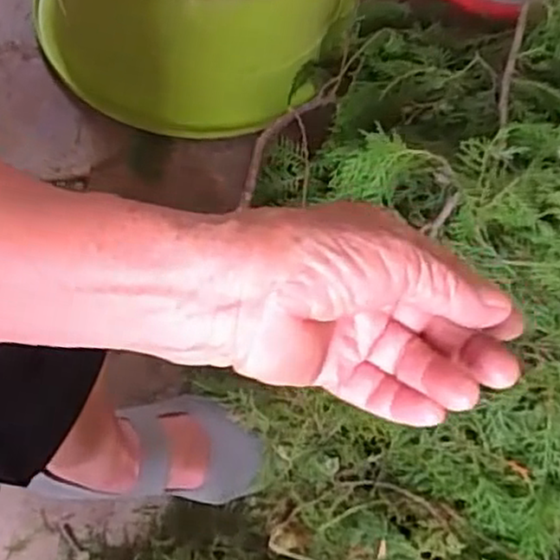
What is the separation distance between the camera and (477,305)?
0.287m

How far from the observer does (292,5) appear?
684 mm

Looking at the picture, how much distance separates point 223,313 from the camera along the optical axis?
0.245 meters

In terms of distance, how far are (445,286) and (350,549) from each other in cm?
39.5

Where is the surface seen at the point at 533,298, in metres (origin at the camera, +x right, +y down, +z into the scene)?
(0.203, 0.008, 0.616)

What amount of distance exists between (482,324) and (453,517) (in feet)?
1.116

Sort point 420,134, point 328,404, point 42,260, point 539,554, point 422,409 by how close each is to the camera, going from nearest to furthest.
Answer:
1. point 42,260
2. point 422,409
3. point 539,554
4. point 328,404
5. point 420,134

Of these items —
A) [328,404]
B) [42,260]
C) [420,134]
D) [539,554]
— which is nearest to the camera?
[42,260]

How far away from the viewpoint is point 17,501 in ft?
2.124

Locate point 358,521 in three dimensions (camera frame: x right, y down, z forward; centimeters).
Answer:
(5.6, 18.5, 60.8)

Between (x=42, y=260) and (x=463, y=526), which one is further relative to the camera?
(x=463, y=526)

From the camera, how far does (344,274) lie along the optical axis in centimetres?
25.3

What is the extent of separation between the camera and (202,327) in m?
0.247

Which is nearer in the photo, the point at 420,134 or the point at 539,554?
the point at 539,554

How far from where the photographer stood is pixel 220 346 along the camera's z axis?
0.827 feet

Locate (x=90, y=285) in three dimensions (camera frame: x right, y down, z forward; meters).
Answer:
(-0.068, 0.001, 0.239)

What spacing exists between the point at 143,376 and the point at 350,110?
37.5 centimetres

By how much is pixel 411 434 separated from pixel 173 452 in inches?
7.82

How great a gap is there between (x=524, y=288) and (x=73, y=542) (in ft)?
1.480

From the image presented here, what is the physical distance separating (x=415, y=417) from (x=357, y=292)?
0.219 ft

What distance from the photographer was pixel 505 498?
577mm

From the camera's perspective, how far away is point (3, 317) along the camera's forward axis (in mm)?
239
